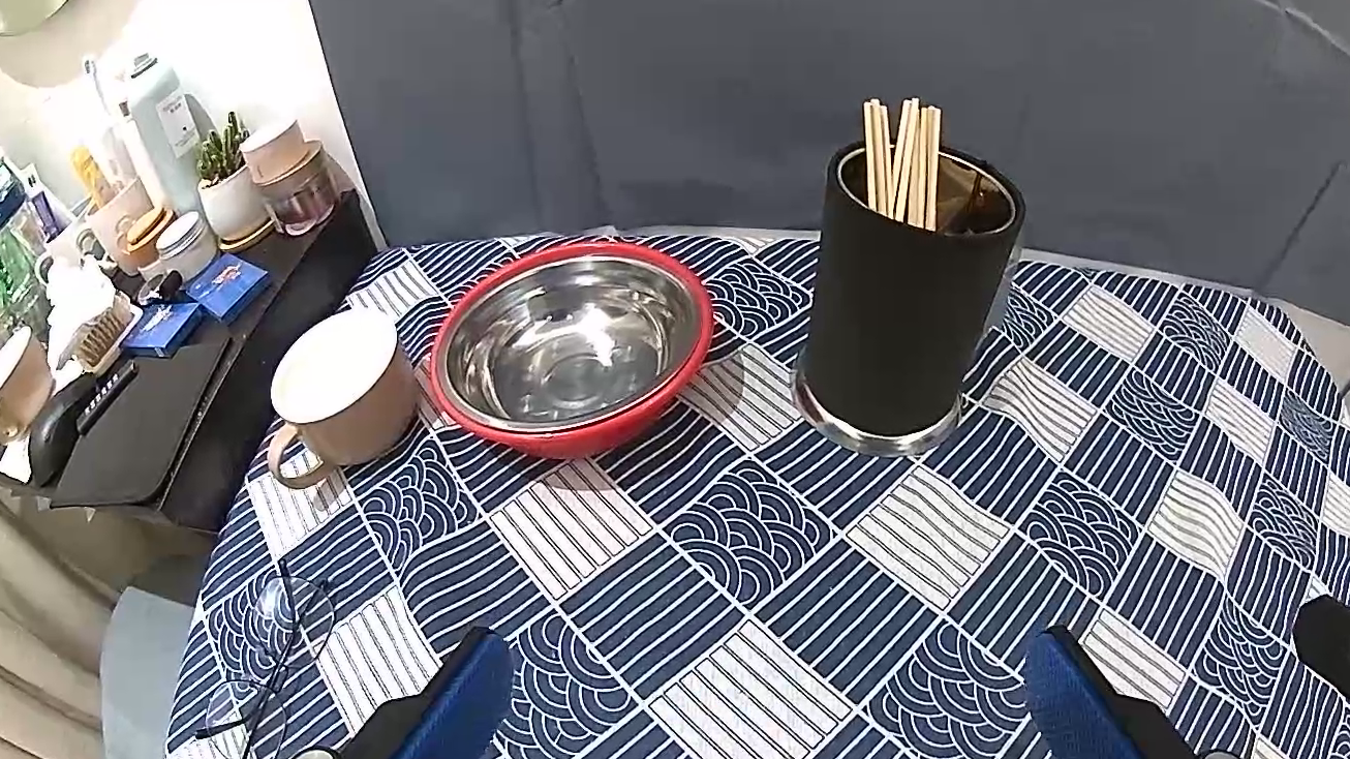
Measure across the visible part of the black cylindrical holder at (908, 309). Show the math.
Real size ≈ 9.6 cm
Opposite edges: (815, 286), (987, 311)
Size in pixels = √((987 − 815)² + (311 − 286)²) = 174 px
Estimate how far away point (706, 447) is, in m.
0.393
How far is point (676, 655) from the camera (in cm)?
31.5
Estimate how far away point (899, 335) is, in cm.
33.0
